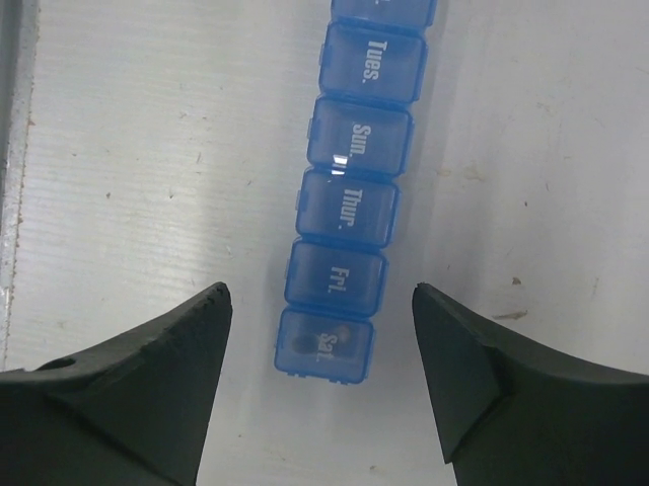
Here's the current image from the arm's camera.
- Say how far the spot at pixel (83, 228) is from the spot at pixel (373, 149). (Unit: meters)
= 0.136
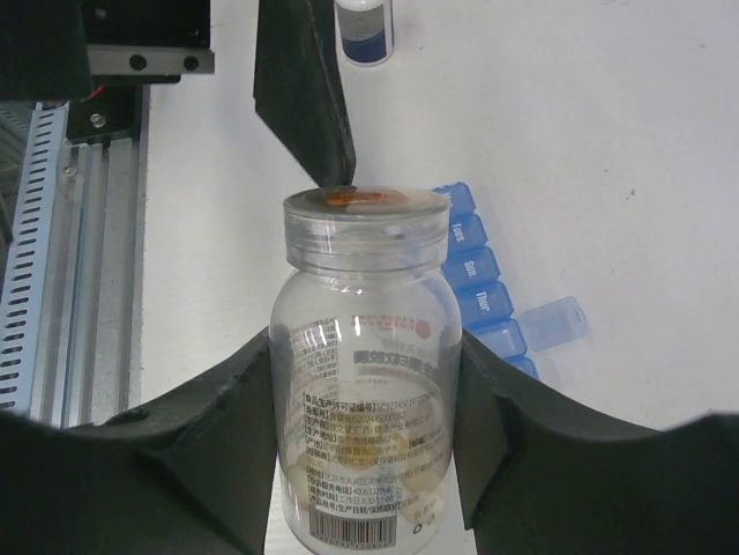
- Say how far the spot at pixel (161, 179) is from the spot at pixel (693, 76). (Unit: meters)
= 0.489
